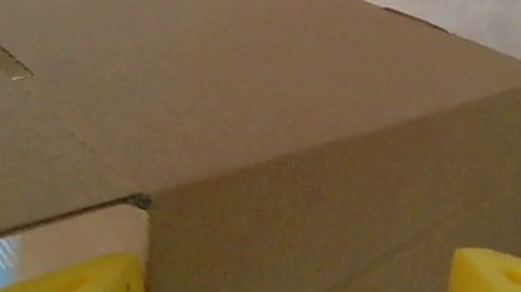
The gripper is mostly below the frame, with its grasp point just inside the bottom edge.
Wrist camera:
1. Tell the distance of the fingers tips to the cardboard near 310,143.
approx. 3.4 centimeters
